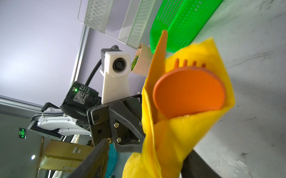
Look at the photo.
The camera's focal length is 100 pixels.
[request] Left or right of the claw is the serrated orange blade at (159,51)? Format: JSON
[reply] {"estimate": "right"}
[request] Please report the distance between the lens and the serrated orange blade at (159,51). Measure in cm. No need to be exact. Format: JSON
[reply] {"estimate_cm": 8}
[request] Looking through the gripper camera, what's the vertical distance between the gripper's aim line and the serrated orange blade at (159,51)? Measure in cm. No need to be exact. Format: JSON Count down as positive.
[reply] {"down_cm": -8}
